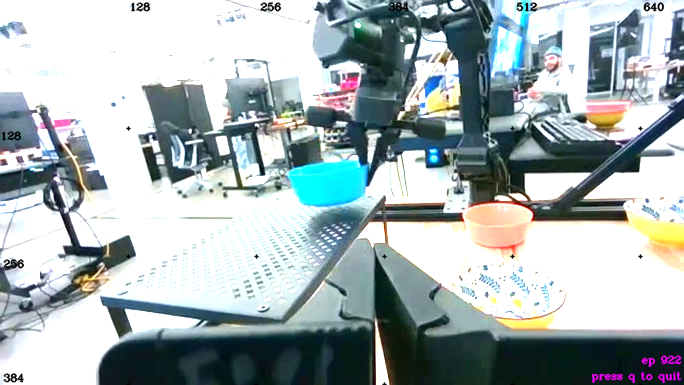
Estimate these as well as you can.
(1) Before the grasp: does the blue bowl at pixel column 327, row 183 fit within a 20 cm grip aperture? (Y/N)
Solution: Y
